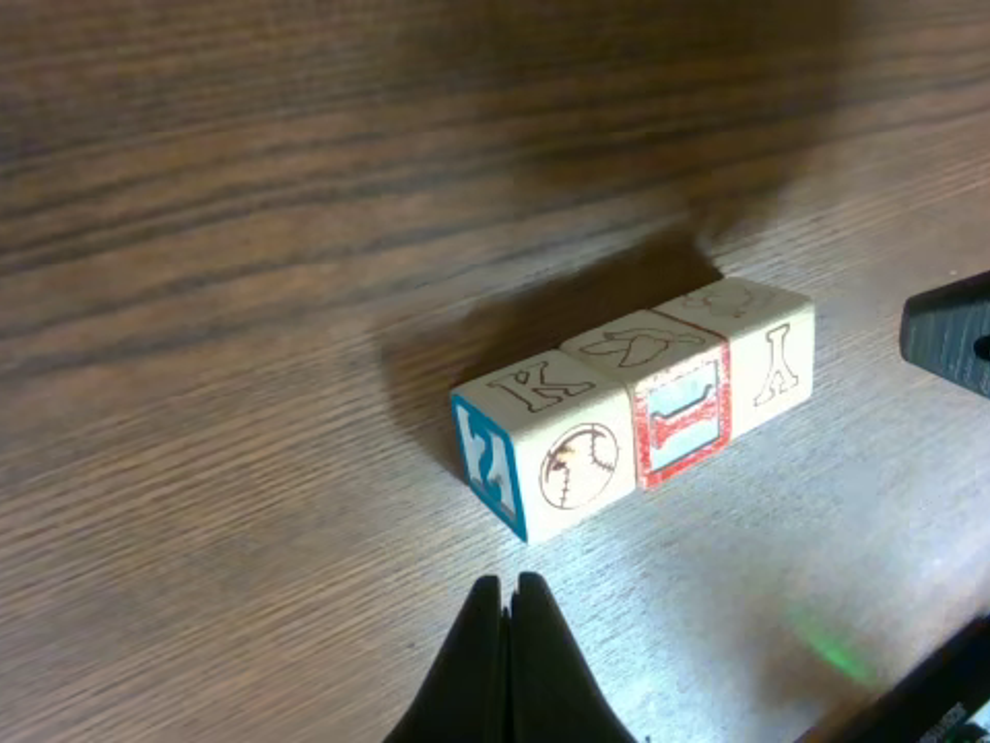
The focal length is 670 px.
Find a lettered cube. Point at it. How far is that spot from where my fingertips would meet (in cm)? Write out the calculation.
Where the fingertips would meet: at (508, 610), depth: about 9.5 cm
Lettered cube: at (753, 312), depth: about 17.0 cm
Ahead = object depth - fingertip depth = 17.0 - 9.5 = 7.5 cm
Right of the fingertips: about 6.2 cm
Down from the fingertips: about -4.9 cm
Total distance = sqrt(ahead^2 + right^2 + down^2) = sqrt(7.5^2 + 6.2^2 + (-4.9)^2) = 10.9 cm
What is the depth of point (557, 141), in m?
0.15
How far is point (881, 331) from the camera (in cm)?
24.9
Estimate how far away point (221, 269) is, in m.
0.13
